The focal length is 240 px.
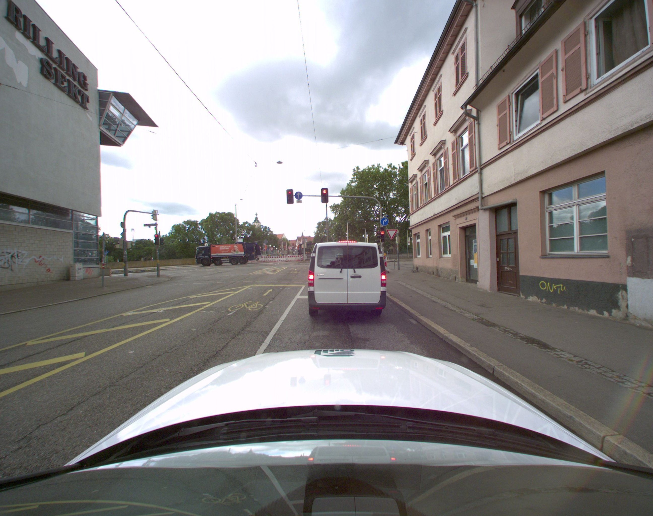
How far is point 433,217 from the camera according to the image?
46.8 feet

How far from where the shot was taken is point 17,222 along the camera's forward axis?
13322 mm

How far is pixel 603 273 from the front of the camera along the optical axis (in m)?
5.28

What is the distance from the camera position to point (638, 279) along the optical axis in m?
4.68

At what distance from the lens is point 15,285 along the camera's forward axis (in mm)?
13095

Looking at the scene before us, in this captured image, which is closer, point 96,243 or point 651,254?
point 651,254

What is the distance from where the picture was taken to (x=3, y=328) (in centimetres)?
575

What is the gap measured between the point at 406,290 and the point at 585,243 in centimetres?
517

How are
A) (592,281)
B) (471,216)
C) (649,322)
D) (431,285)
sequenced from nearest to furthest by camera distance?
1. (649,322)
2. (592,281)
3. (471,216)
4. (431,285)

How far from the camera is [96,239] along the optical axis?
1923 cm

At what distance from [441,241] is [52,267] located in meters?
23.8

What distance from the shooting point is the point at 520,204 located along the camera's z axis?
296 inches

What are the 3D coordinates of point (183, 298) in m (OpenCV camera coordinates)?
(-5.24, 1.49, 8.69)

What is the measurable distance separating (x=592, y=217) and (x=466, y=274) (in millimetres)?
5866

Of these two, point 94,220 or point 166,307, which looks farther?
point 94,220

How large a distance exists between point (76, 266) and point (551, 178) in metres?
25.3

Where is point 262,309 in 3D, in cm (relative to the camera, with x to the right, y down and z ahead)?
(-197, 149, 696)

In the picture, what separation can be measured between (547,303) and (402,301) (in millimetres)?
3810

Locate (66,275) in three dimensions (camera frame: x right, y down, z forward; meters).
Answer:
(-17.66, 1.22, 16.33)

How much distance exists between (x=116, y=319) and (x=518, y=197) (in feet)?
38.8

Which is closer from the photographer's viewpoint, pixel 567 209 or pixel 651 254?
pixel 651 254

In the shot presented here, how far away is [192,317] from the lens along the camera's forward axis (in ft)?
20.2

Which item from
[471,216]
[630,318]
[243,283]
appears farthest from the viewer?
[243,283]
